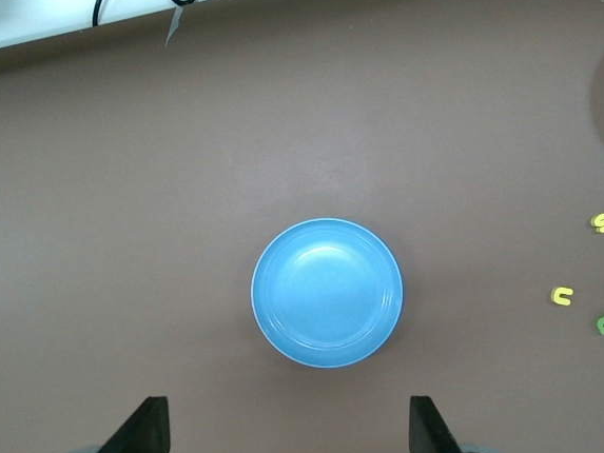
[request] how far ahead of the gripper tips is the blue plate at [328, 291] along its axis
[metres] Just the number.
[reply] 0.387
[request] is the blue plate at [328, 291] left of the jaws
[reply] No
